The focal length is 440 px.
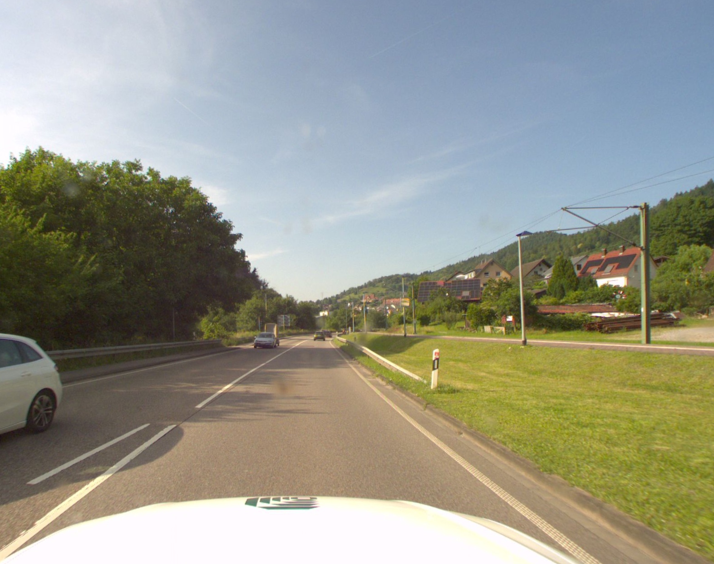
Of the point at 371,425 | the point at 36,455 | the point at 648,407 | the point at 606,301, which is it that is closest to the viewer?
the point at 36,455

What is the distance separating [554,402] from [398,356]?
16240 millimetres

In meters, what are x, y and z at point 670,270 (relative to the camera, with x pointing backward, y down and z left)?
(-90.59, -1.41, -53.83)

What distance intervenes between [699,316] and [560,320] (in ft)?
39.7

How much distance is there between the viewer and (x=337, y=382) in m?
13.3

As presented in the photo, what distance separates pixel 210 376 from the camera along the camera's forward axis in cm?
1424

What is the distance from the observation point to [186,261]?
26637mm

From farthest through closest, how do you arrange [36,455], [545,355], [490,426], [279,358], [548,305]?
[548,305], [279,358], [545,355], [490,426], [36,455]

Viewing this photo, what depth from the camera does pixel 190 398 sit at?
31.1 ft

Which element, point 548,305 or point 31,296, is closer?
point 31,296

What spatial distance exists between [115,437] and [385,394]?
6745 millimetres

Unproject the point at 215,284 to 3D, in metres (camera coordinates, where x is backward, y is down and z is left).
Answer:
(-33.13, 0.10, 11.19)

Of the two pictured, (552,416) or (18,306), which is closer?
(552,416)

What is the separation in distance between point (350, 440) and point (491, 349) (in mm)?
15411

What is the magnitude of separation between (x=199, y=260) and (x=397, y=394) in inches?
828

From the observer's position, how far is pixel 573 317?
50.8 m

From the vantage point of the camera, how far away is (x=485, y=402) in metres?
8.69

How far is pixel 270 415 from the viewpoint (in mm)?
7816

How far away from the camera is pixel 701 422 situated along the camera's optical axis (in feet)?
24.2

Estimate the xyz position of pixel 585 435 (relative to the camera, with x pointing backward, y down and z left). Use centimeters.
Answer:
(-614, 198, -286)

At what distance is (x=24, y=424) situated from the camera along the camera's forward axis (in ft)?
17.7

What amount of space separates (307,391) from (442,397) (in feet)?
11.8

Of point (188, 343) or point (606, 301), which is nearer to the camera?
point (188, 343)
